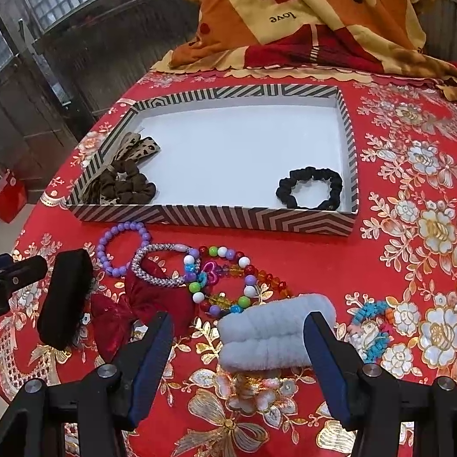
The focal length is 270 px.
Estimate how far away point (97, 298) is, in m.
0.232
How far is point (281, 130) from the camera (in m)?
0.319
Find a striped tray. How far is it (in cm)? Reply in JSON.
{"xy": [329, 222], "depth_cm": 21.6}
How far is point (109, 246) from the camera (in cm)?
28.3
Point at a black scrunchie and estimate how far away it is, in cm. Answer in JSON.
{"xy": [310, 173], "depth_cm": 25.9}
